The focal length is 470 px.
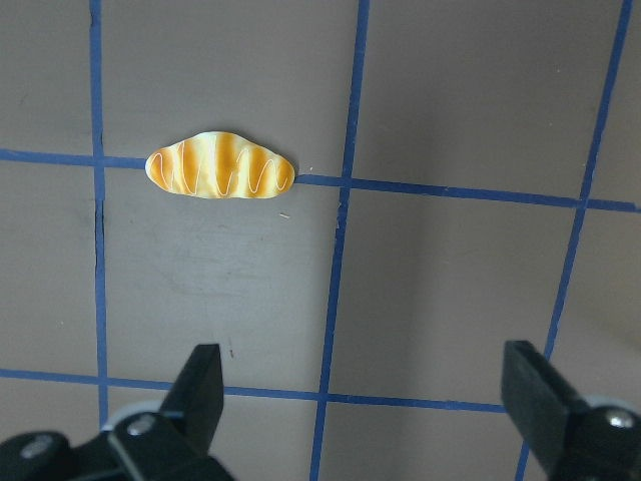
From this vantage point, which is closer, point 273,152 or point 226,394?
point 273,152

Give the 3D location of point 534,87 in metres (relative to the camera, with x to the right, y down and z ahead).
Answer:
(0.192, -0.142, 0.438)

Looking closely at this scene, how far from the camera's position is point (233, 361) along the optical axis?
502 millimetres

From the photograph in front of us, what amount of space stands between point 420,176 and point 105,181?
0.998 feet

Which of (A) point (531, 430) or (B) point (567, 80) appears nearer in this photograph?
(A) point (531, 430)

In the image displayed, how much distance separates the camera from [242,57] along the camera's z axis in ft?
1.399

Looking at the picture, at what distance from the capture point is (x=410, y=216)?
18.34 inches

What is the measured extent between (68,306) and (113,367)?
8.0 cm

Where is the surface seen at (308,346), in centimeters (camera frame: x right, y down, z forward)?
(-2.1, 11.4, 49.9)

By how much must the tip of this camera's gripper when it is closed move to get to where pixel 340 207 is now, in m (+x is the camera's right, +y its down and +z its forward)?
(0.000, -0.069, 0.303)

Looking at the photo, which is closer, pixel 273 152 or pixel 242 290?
pixel 273 152

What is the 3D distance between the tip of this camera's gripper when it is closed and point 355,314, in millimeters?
334

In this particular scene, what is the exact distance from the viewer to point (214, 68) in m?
0.428

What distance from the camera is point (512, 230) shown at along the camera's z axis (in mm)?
471

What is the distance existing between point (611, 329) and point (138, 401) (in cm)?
51.6

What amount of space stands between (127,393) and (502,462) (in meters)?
0.430

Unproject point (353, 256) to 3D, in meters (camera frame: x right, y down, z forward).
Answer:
(0.025, 0.017, 0.475)

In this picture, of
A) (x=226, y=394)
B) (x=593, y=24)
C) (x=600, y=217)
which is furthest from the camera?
(x=226, y=394)

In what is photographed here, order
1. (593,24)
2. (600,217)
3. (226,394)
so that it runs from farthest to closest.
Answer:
(226,394) > (600,217) > (593,24)

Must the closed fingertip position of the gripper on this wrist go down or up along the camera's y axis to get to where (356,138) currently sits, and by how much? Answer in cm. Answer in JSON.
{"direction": "up", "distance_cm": 13.4}

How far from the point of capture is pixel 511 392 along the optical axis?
13.8 centimetres

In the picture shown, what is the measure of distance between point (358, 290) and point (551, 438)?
0.372 metres

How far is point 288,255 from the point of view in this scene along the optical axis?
1.553 feet

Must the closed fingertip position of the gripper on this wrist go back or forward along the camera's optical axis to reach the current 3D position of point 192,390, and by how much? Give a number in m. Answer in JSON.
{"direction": "back", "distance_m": 0.045}

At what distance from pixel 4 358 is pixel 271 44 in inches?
16.82

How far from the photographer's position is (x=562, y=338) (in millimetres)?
502

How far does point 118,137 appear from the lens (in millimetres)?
442
